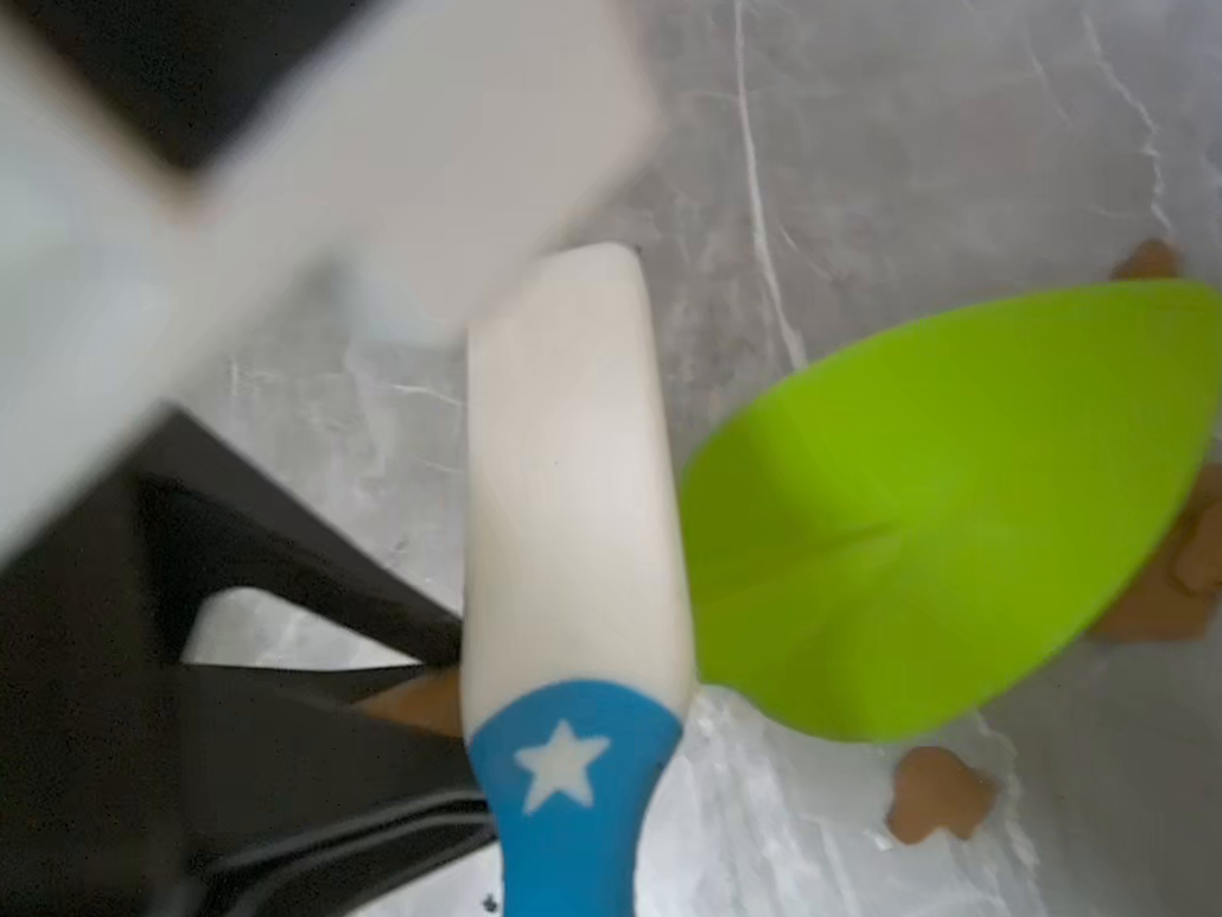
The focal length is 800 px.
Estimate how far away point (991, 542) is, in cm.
13.5
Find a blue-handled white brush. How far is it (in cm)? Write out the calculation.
Pixel: (578, 617)
Edge pixels: (473, 765), (664, 766)
Span in the image = √((664 - 473)² + (766 - 765)²) = 191 px
Physical span ≈ 2.6 cm
Depth = focal length × physical span / span in the image = 800 × 2.6 / 191 = 10.9 cm
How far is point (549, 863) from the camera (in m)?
0.09
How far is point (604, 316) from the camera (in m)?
0.14
